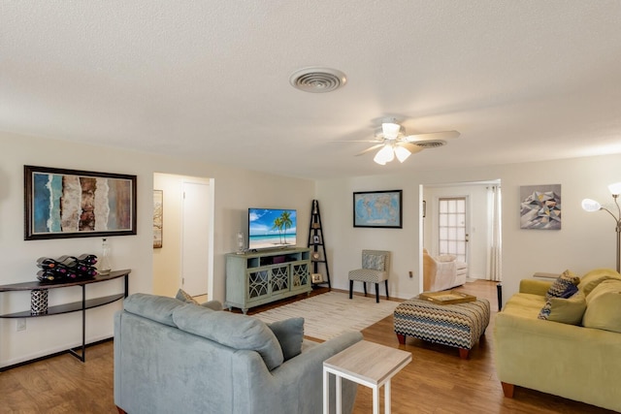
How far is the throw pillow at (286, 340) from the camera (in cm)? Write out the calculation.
Edges: (285, 319), (285, 361)
Physical size ≈ 25.2 cm
Size in pixels = 361 - 319 = 42 px
Focal length ≈ 340 px
Depth = focal length * physical size / size in pixels = 340 * 25.2 / 42 = 204.0 cm
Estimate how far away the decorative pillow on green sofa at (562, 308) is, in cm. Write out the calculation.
Edges: (541, 308), (586, 308)
Physical size ≈ 33.8 cm
Size in pixels = 586 - 541 = 45 px
Depth = focal length * physical size / size in pixels = 340 * 33.8 / 45 = 255.4 cm
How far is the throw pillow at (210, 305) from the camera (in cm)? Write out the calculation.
Edges: (201, 305), (222, 305)
Physical size ≈ 18.4 cm
Size in pixels = 222 - 201 = 21 px
Depth = focal length * physical size / size in pixels = 340 * 18.4 / 21 = 297.9 cm
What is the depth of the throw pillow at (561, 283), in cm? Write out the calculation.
Edges: (548, 290), (578, 290)
Physical size ≈ 32.6 cm
Size in pixels = 578 - 548 = 30 px
Depth = focal length * physical size / size in pixels = 340 * 32.6 / 30 = 369.5 cm
